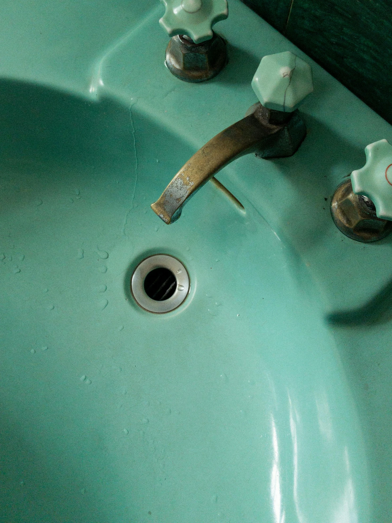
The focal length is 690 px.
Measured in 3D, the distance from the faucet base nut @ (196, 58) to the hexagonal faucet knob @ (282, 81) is 109mm.
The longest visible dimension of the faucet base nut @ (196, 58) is 55mm.
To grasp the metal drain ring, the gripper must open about 61mm.
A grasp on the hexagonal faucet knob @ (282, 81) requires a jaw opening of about 46mm.
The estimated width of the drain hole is 35mm.
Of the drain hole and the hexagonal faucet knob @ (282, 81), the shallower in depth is the hexagonal faucet knob.
